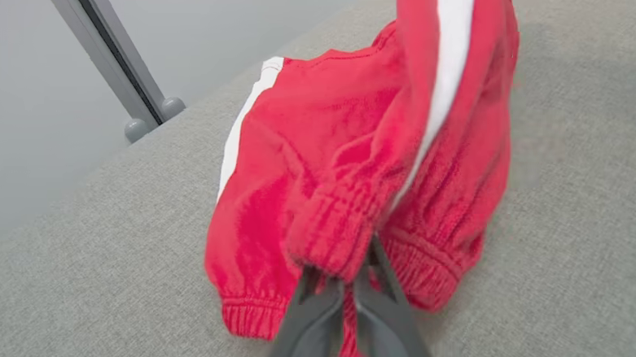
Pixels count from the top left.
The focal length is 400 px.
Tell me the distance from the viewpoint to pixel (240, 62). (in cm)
77 centimeters
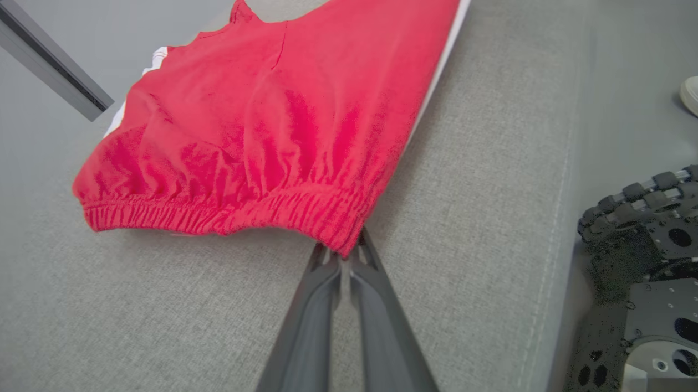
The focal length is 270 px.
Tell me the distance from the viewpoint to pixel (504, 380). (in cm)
12 centimeters
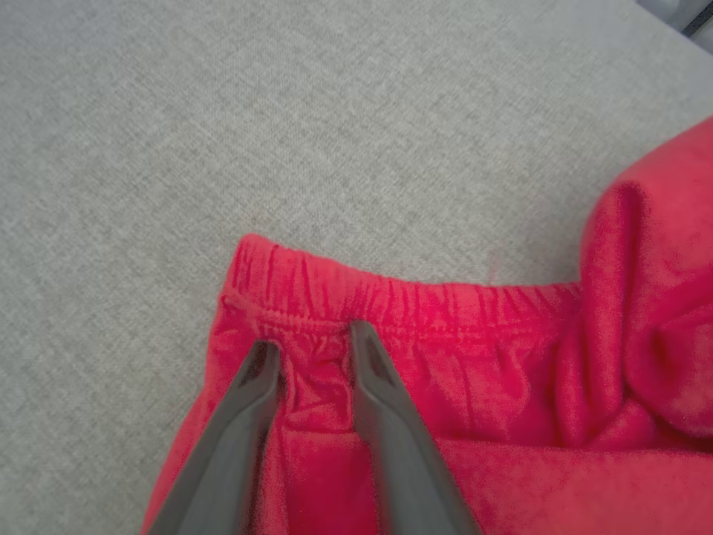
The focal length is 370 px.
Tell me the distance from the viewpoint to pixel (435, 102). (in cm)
13 centimeters
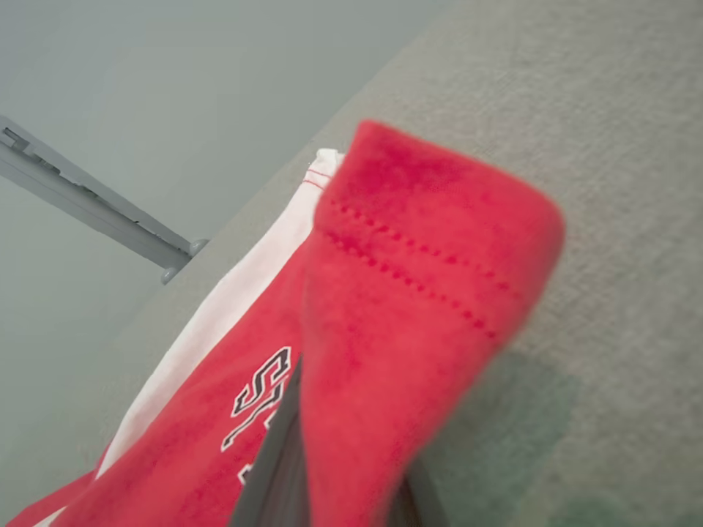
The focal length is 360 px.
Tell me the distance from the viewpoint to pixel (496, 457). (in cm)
9 centimeters
